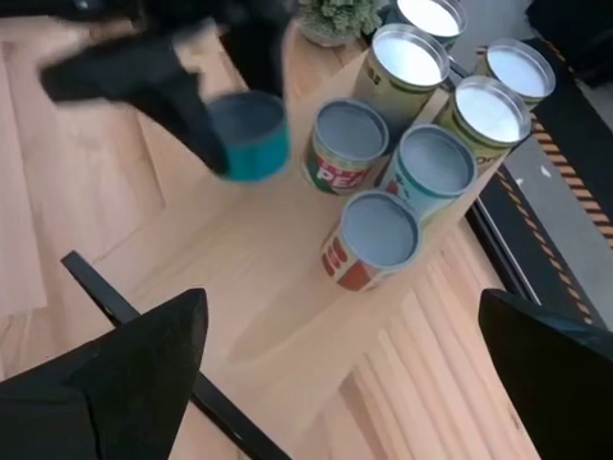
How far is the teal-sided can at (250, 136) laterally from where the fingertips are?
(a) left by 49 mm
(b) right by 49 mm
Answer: a
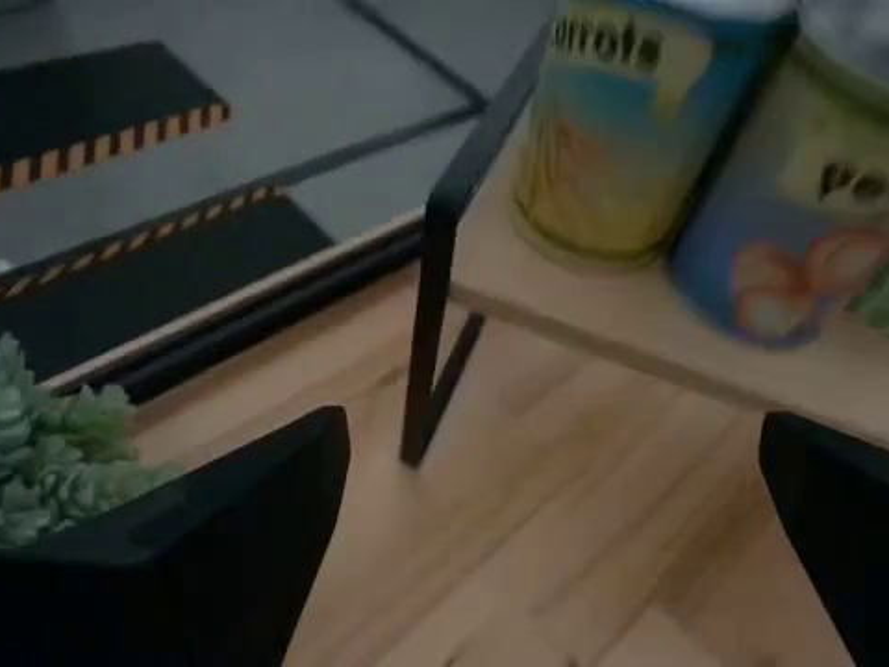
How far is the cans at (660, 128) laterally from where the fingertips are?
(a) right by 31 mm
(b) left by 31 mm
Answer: a
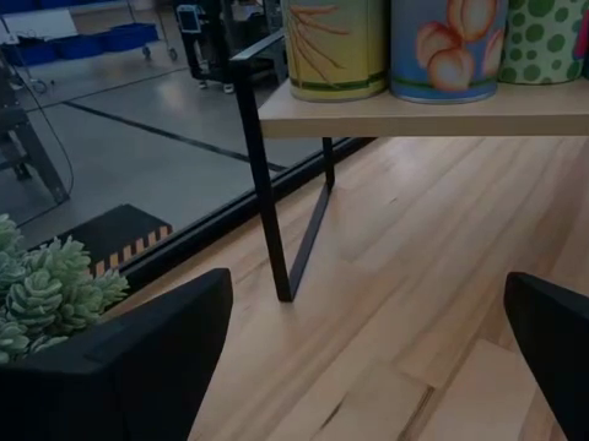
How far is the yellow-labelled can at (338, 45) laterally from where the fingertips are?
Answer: left by 12 mm
